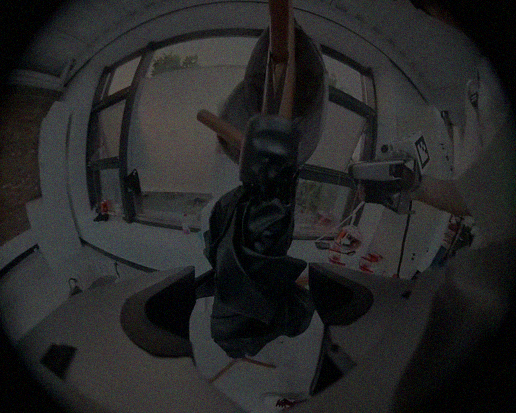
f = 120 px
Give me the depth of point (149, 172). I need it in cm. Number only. 101.3
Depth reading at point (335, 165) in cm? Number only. 115.0
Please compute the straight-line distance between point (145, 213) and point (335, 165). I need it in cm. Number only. 229.5
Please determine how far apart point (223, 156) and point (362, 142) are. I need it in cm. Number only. 158.5
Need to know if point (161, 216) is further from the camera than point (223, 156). yes
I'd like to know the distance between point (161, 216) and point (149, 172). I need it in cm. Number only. 51.3
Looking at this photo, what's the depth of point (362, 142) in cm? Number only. 105.1
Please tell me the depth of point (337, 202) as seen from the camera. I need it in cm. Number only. 131.0
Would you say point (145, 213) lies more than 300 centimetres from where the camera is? no
